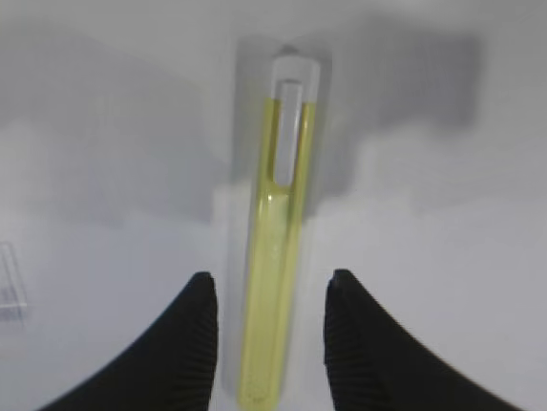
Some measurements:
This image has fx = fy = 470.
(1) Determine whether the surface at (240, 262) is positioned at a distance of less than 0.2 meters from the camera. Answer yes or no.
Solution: yes
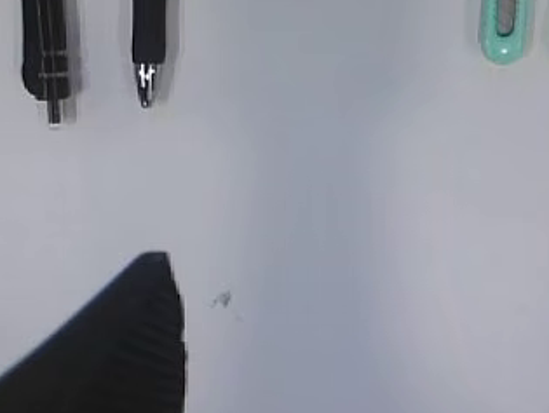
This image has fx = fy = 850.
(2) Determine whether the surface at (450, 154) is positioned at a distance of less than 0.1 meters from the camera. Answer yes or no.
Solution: no
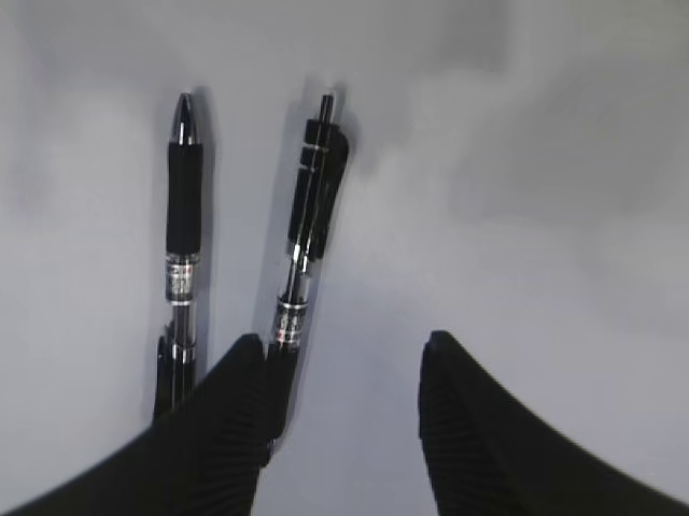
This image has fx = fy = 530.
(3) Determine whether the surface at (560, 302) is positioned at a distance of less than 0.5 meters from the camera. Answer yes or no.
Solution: yes
